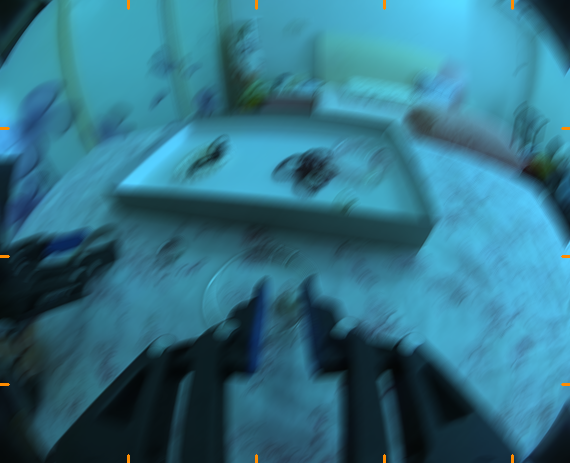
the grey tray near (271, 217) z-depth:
0.162 m
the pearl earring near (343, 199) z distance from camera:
0.185 m
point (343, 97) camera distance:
1.471 m
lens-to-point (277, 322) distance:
0.128 m
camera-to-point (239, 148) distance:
0.279 m
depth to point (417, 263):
0.148 m
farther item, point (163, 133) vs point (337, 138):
point (163, 133)
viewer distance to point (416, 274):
0.143 m
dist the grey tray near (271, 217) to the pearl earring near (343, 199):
0.067 m
